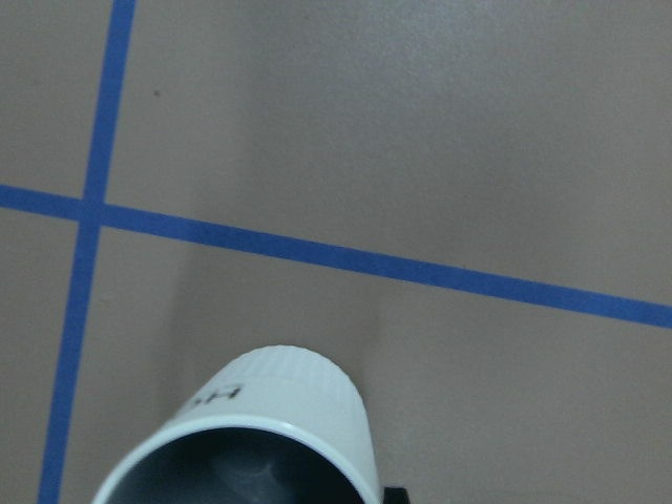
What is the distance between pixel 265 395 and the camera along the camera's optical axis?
155mm

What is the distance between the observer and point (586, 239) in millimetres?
218

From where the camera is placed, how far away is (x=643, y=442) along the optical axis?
0.223 meters

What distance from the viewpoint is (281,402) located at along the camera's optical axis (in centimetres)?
15.1

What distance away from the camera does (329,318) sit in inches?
8.68

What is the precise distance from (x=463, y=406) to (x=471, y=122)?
12.9cm

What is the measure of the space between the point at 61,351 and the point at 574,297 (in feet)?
0.770

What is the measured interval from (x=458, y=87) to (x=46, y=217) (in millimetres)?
193

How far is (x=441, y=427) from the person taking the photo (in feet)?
0.733

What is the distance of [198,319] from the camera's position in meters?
0.221

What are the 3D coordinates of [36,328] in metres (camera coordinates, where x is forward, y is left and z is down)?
(0.221, 0.137, 0.035)

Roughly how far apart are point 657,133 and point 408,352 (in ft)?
0.485

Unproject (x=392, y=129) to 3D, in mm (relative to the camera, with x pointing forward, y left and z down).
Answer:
(216, -24, -54)

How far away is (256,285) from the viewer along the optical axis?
0.721ft

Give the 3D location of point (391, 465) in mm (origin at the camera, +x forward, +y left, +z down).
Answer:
(224, -25, 99)

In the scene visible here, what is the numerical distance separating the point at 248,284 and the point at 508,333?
12.0cm

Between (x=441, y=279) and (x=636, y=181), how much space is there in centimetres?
9.8

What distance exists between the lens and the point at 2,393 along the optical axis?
0.730 feet
